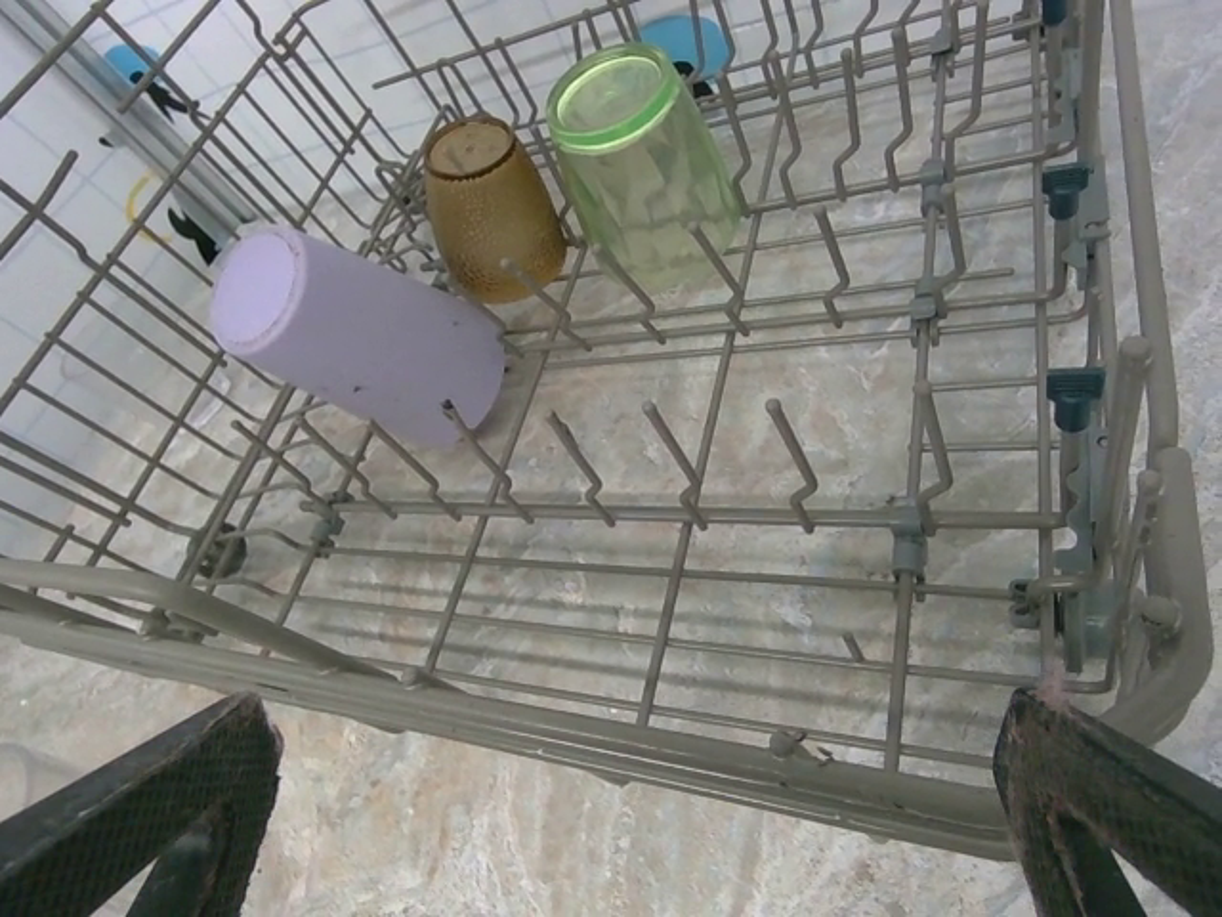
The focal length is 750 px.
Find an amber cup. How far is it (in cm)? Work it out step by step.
Pixel: (485, 191)
Endpoints: (454, 122), (523, 296)
Size in pixels = √((523 − 454)² + (296 − 122)²) = 187 px
Real size ≈ 9.7 cm
Distance = focal length × real size ÷ size in pixels = 750 × 9.7 ÷ 187 = 38.9 cm
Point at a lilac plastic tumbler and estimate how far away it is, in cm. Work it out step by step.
Pixel: (363, 335)
Endpoints: (223, 275), (495, 396)
Size in pixels = √((495 − 223)² + (396 − 275)²) = 298 px
Real size ≈ 14.5 cm
Distance = focal length × real size ÷ size in pixels = 750 × 14.5 ÷ 298 = 36.5 cm
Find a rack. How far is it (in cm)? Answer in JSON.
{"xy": [676, 574], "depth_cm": 33.6}
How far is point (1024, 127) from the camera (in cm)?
38.6
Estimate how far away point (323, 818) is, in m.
0.350
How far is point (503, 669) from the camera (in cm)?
35.4
